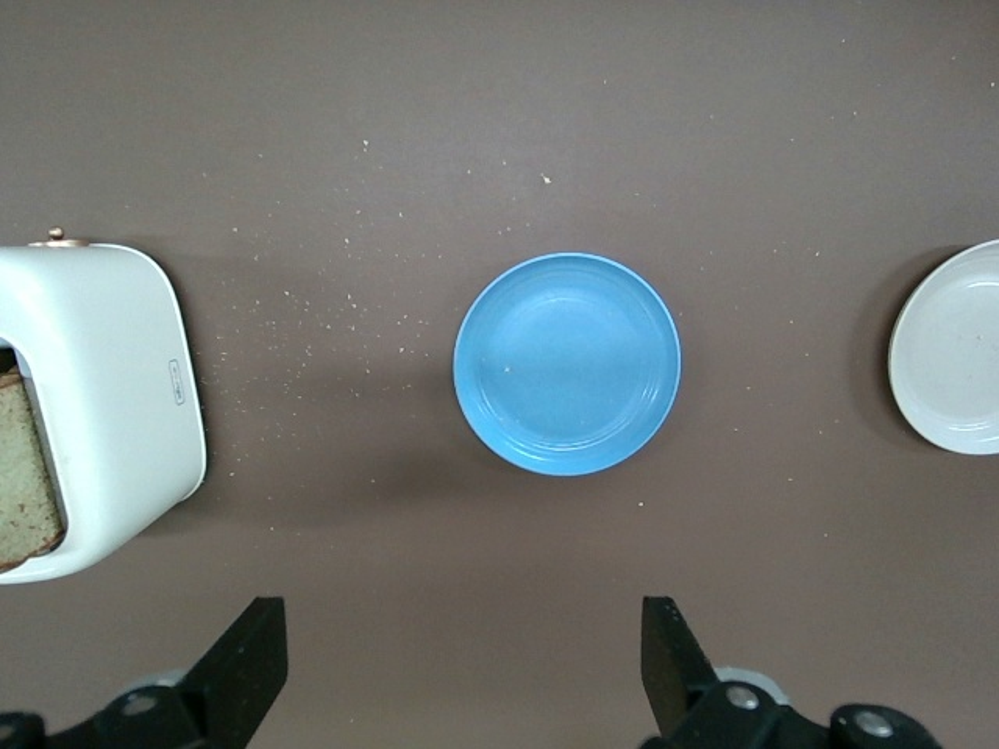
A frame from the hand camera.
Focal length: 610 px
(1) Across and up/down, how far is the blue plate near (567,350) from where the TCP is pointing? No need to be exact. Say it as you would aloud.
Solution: right: seven centimetres and up: six centimetres
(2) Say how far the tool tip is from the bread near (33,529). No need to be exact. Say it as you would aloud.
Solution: thirty-six centimetres
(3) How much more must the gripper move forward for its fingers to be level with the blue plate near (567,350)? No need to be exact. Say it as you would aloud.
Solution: thirty-eight centimetres
